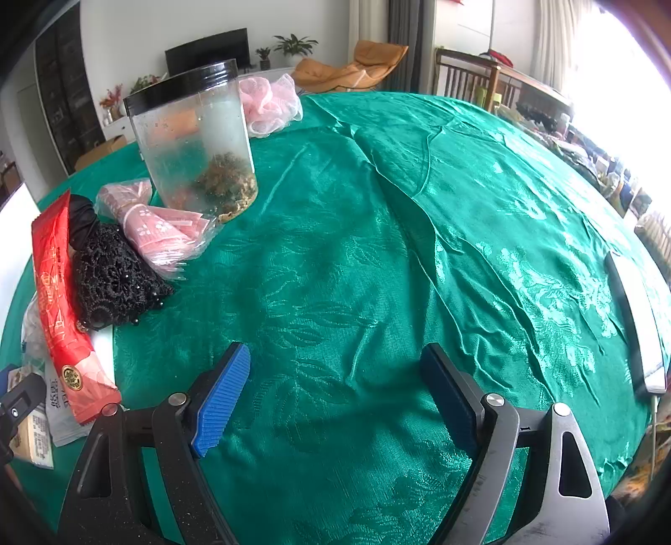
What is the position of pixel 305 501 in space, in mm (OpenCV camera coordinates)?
(-10, 93, 79)

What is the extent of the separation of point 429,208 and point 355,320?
119 mm

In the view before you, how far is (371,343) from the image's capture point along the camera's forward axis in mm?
125

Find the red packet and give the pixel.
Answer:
(58, 302)

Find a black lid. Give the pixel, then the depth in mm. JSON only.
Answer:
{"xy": [183, 84], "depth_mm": 98}

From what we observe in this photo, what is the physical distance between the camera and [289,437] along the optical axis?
0.321 ft

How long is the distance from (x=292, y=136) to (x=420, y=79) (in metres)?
2.704

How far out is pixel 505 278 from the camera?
0.146m

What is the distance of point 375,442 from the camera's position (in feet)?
0.314

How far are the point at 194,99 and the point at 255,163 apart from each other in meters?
0.135

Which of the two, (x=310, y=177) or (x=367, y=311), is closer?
(x=367, y=311)

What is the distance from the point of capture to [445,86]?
1773mm

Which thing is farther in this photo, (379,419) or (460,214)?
(460,214)

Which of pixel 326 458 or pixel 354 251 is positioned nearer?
pixel 326 458

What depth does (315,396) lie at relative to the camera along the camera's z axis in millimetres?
110

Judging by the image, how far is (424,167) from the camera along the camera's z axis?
0.769ft

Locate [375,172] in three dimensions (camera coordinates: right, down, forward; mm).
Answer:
(42, -101, 222)

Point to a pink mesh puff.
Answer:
[268,105]

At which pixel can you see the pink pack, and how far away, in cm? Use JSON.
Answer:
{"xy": [159, 226], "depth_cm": 14.7}

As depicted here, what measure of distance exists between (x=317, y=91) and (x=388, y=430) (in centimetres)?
213.5

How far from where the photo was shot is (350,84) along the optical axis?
4.800ft
